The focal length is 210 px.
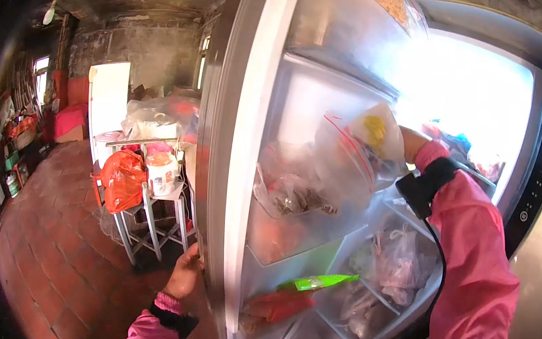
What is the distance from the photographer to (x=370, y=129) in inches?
10.60

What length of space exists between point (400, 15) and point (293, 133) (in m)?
0.24

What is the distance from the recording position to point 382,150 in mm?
269

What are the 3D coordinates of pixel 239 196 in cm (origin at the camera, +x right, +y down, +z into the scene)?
(-3.9, 3.3, 24.9)

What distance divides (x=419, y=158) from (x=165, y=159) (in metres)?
1.47

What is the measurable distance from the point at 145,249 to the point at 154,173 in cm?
165.7

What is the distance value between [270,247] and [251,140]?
0.14 meters

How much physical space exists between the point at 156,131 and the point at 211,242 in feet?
5.87

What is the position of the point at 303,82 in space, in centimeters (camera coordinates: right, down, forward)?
(4.3, -12.4, 27.4)

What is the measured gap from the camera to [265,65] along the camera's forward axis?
0.19 metres

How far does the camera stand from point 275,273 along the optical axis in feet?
1.55

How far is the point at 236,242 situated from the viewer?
0.905 feet

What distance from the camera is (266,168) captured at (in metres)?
0.28

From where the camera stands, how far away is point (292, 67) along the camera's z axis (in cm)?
24.6

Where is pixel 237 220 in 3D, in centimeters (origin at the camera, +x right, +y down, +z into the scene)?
(-4.5, 6.6, 26.2)

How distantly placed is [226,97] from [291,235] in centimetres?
18.7

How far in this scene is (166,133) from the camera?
66.60 inches

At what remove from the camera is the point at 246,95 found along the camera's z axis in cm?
21.3
